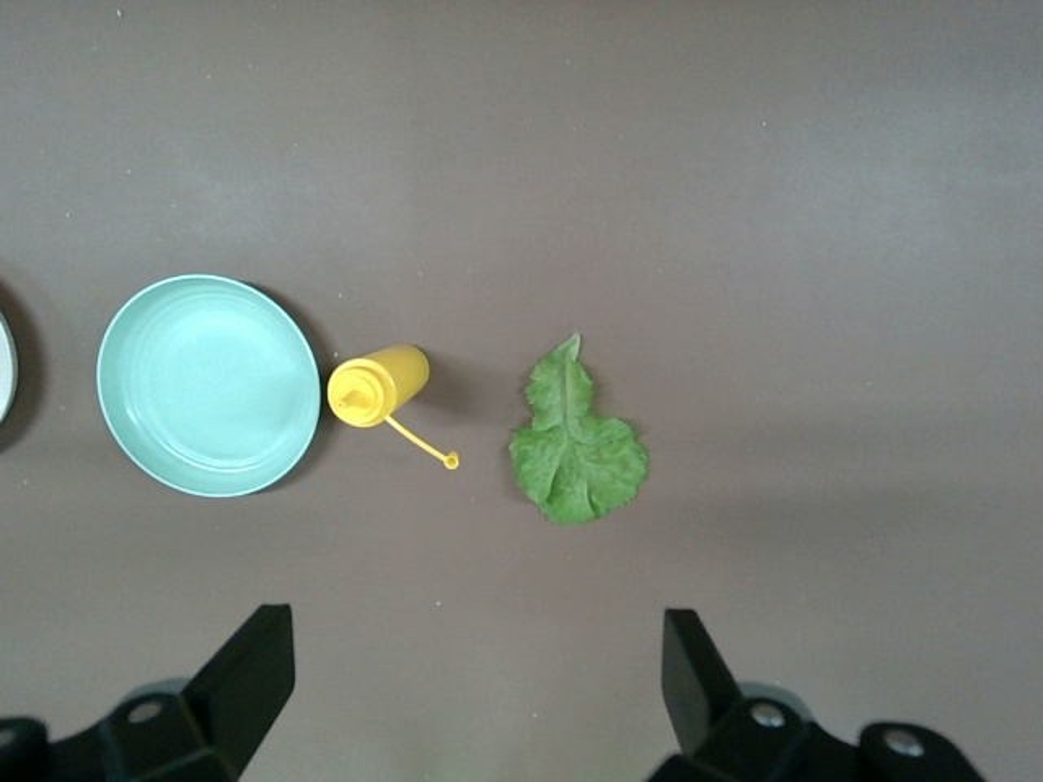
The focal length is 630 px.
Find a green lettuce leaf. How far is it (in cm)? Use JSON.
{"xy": [574, 448], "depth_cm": 56.2}
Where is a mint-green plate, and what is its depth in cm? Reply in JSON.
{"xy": [209, 385], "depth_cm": 56.6}
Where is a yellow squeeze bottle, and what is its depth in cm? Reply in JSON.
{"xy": [380, 386], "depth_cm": 42.0}
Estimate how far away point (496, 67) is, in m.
0.52
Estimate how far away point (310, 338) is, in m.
0.56
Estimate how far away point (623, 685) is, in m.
0.61
